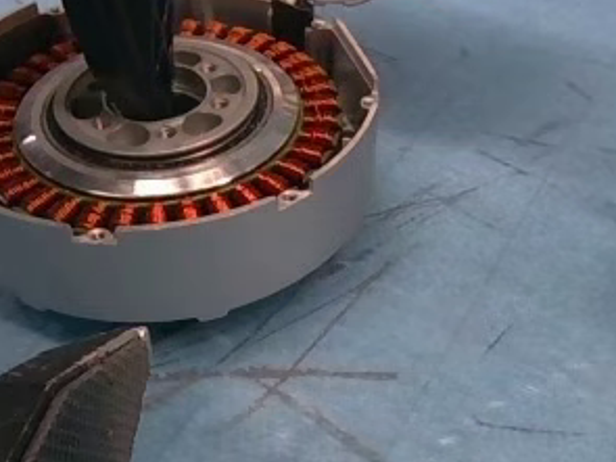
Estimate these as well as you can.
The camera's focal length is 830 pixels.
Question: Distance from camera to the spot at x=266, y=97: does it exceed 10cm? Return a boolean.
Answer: true

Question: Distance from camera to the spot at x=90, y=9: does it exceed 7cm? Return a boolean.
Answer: true

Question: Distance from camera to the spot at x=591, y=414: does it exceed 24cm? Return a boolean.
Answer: false

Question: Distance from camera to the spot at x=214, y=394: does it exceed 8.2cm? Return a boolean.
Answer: true

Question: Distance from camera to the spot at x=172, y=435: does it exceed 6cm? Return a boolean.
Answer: true

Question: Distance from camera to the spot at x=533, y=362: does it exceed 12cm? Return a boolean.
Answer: true

